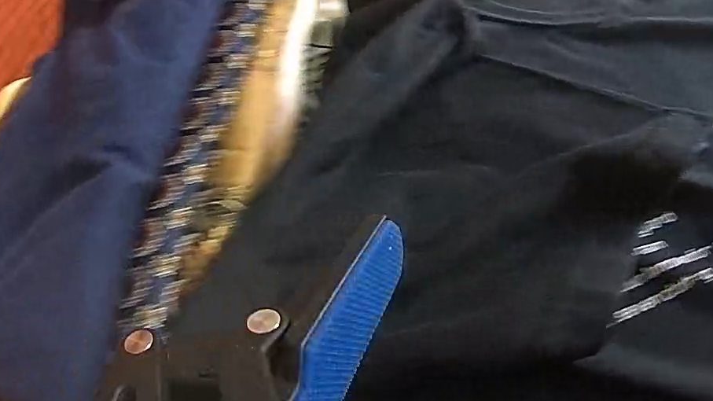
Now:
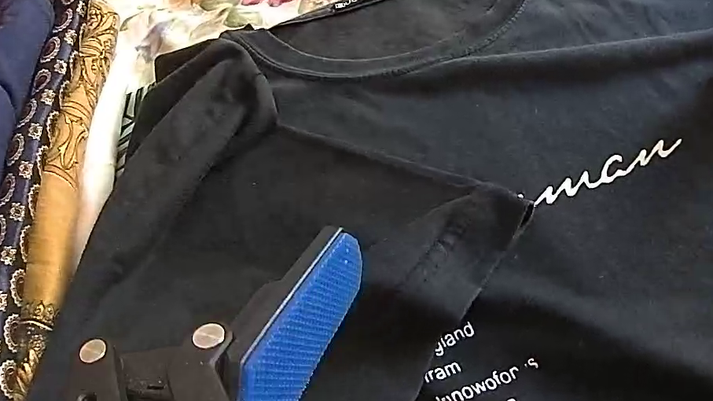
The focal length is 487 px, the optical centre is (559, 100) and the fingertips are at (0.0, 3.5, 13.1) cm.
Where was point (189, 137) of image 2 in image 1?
[404, 54]
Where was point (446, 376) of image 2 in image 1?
[650, 251]
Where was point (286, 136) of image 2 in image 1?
[492, 64]
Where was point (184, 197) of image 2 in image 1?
[399, 103]
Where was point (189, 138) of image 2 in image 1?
[404, 55]
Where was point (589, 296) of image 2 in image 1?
out of view
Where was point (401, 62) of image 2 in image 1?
[589, 16]
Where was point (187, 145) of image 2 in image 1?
[403, 60]
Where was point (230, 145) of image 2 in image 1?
[442, 66]
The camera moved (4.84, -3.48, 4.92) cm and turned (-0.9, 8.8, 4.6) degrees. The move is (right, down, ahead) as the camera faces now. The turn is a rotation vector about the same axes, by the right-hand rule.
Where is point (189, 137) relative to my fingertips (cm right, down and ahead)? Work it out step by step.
In image 1: (404, 54)
Lens distortion: too large to triangulate
Depth ≈ 16.5 cm
Right of the camera ≈ -16.1 cm
Down from the camera ≈ 1.6 cm
From the fingertips = (right, down, depth) - fingertips = (-16.1, 1.6, 16.5) - (0.0, 3.5, 13.1) = (-16.1, -1.9, 3.4) cm
Would the fingertips close on that exact spot? no
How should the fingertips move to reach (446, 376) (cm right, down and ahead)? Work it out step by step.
In image 1: (650, 251)
Lens distortion: too large to triangulate
Depth ≈ 13.4 cm
Right of the camera ≈ -3.6 cm
Down from the camera ≈ 8.8 cm
From the fingertips = (right, down, depth) - fingertips = (-3.6, 8.8, 13.4) - (0.0, 3.5, 13.1) = (-3.6, 5.3, 0.3) cm
Would the fingertips close on that exact spot? no
